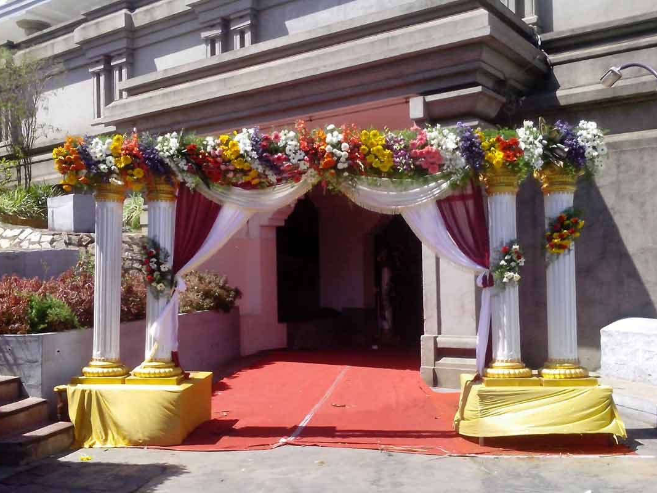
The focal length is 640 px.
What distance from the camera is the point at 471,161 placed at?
6.81m

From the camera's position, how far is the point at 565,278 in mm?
7083

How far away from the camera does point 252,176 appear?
716 cm

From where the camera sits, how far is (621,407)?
8.23 metres

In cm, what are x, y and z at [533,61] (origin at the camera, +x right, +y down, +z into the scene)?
(330, -298, 1032)

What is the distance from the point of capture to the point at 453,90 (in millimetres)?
9400

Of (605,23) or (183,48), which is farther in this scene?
(183,48)

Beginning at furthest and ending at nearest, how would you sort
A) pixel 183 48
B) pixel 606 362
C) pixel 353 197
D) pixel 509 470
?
pixel 183 48 → pixel 606 362 → pixel 353 197 → pixel 509 470

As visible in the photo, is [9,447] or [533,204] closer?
[9,447]

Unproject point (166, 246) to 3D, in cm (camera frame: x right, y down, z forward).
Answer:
(-183, 0, 718)

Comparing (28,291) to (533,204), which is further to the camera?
(533,204)

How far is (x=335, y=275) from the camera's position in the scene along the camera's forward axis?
51.0 feet

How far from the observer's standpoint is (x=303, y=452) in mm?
6580

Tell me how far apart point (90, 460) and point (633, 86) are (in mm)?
9095

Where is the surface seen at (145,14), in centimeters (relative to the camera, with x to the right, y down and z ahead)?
(-479, -607, 1666)

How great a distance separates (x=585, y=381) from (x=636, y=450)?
0.81 m

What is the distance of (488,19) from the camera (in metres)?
9.08

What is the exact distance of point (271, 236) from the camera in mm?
12888

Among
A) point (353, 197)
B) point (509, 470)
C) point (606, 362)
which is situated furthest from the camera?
point (606, 362)

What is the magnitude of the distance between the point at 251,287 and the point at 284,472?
6865mm

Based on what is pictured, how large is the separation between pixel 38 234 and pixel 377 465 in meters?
8.63

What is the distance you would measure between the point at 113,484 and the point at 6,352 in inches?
98.2

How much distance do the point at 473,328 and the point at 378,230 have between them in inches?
238
